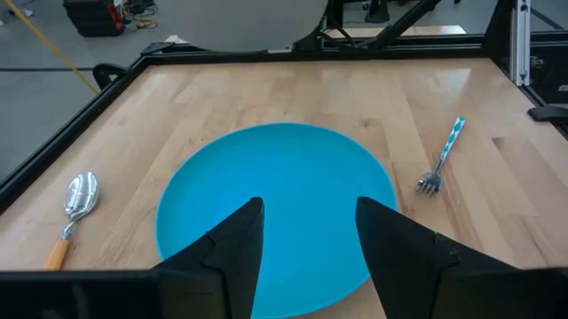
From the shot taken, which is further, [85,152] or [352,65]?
[352,65]

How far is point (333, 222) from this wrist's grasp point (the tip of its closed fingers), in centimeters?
20.4

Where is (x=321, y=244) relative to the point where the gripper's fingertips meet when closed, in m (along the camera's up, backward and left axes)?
(-0.063, -0.178, -0.025)

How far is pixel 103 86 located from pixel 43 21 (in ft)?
15.762

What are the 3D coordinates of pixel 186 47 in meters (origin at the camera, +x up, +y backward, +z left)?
(0.269, -0.667, 0.232)

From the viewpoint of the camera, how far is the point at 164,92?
1.826ft

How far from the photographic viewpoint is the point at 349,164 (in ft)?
1.166

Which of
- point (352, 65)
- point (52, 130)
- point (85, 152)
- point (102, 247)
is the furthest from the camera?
point (52, 130)

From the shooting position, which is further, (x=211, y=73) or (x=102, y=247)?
(x=211, y=73)

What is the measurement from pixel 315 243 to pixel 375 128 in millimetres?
218

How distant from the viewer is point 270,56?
60.7cm

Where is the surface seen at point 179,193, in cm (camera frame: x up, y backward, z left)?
(-3.6, -33.1, 12.3)

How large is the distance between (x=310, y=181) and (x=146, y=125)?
0.306 metres

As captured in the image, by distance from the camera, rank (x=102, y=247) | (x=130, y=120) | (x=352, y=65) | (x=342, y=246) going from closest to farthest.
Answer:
(x=342, y=246) → (x=102, y=247) → (x=130, y=120) → (x=352, y=65)

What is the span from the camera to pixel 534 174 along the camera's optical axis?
34.2cm

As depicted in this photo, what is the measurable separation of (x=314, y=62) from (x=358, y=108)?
18.8 centimetres

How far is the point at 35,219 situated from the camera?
0.351 meters

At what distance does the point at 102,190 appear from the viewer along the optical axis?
379mm

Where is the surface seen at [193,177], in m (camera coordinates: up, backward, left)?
(-0.019, -0.349, 0.113)

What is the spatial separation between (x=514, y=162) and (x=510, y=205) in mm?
74

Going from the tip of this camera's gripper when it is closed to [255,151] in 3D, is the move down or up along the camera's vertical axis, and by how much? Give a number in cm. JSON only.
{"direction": "up", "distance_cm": 3.4}

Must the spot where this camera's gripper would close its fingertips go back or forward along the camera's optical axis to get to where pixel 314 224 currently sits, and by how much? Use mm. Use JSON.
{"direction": "forward", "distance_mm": 196}

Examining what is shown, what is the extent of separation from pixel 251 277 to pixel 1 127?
2.925 m

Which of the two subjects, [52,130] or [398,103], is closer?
[398,103]

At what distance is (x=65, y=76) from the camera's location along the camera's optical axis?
2670 mm

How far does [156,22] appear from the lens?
3.579 m

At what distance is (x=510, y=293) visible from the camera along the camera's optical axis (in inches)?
1.67
